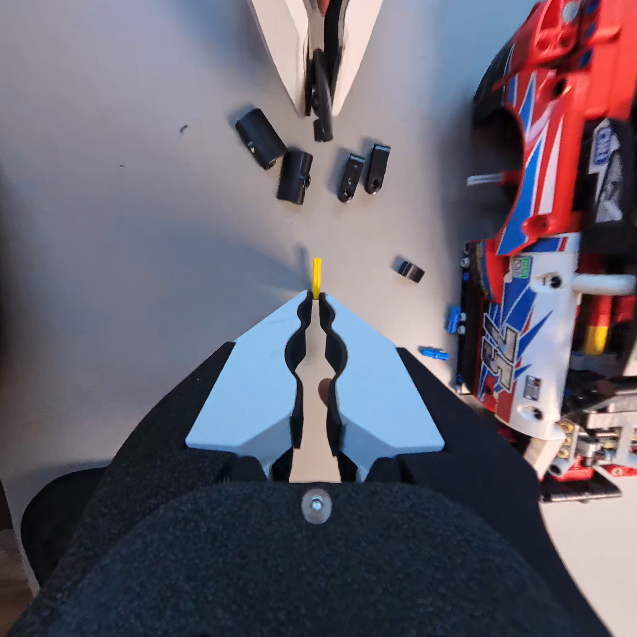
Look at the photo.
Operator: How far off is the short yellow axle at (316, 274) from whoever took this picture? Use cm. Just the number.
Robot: 14.3
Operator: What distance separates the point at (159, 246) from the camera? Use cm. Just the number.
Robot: 15.0
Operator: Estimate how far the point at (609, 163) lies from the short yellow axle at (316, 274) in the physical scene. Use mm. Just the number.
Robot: 118
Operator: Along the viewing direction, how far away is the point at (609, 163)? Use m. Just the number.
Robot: 0.093
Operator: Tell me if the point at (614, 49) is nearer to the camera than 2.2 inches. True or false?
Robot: False.
